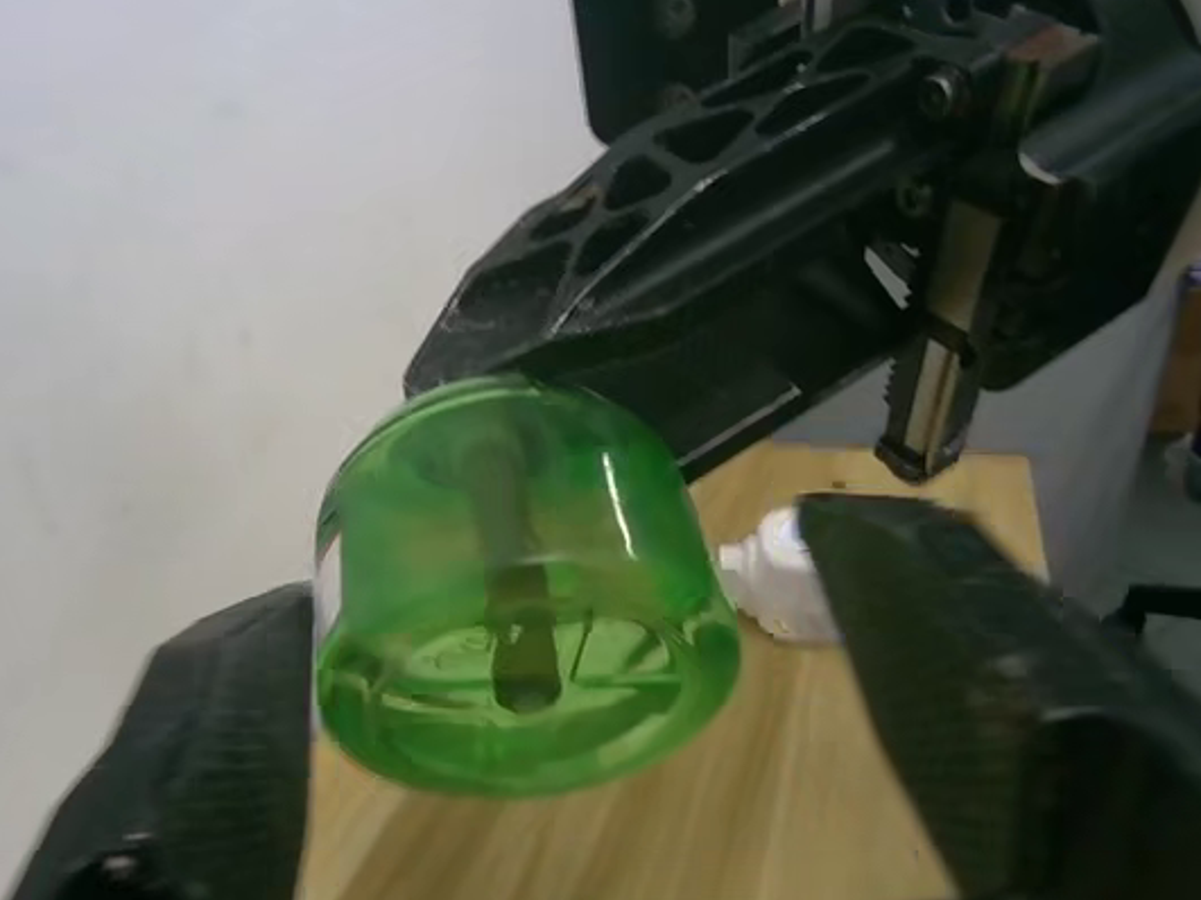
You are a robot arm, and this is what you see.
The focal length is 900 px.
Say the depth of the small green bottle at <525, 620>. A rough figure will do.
9 cm
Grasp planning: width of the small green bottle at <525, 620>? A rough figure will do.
4 cm
